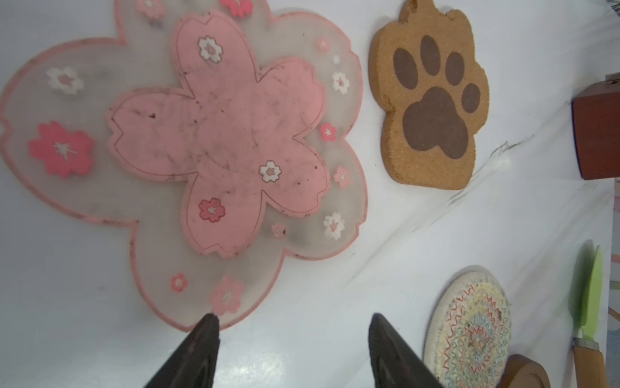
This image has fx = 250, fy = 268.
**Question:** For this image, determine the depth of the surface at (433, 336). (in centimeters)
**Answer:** 18.1 centimeters.

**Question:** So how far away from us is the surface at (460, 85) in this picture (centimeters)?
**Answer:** Its depth is about 18.7 centimeters.

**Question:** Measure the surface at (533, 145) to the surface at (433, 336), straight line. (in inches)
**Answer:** About 8.0 inches.

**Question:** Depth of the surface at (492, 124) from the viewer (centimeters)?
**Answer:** The camera is 22.1 centimeters from the surface at (492, 124).

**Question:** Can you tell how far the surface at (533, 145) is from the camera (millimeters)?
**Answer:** 257 millimeters.

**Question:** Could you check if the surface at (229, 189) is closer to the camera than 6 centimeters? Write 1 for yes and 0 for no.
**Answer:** 0

